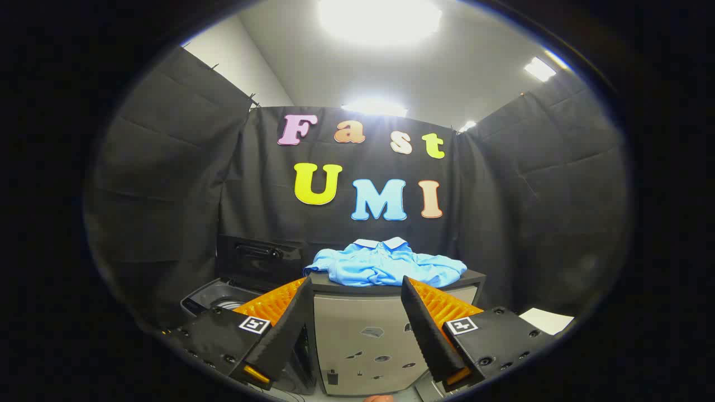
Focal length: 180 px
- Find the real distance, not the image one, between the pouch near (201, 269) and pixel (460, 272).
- I'd need a view that shows the pouch, and this one doesn't.
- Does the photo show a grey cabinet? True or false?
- True
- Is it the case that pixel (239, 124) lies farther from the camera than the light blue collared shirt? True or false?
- True
